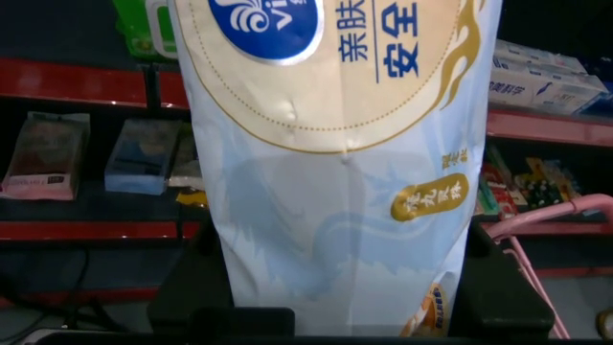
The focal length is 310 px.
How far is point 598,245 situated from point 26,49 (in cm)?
181.6

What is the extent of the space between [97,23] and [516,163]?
114.3cm

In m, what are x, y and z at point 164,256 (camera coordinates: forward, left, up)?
(1.037, 0.434, -0.271)

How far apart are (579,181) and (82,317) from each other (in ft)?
5.308

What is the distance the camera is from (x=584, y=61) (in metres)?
0.506

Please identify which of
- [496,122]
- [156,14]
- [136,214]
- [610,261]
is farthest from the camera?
[610,261]

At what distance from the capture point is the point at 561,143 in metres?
0.523

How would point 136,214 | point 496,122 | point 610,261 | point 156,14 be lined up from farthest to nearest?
point 610,261
point 136,214
point 496,122
point 156,14

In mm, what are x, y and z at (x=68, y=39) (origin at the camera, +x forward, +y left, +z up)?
(361, 256, 148)

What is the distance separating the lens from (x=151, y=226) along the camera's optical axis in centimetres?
69.6

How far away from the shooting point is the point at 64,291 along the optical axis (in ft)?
3.090

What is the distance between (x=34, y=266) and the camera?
0.948m

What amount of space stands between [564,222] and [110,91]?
1.168 m

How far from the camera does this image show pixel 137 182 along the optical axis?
691mm

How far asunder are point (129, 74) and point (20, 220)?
504 millimetres

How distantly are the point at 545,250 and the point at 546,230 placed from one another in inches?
15.41

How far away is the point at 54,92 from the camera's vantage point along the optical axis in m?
0.352

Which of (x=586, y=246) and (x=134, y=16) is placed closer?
(x=134, y=16)

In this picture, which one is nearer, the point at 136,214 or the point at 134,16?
the point at 134,16

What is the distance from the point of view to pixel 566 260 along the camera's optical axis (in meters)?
1.221

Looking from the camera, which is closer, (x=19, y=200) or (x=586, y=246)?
(x=19, y=200)

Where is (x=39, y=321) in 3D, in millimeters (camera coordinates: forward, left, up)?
(968, 767, -443)

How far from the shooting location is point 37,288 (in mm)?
930
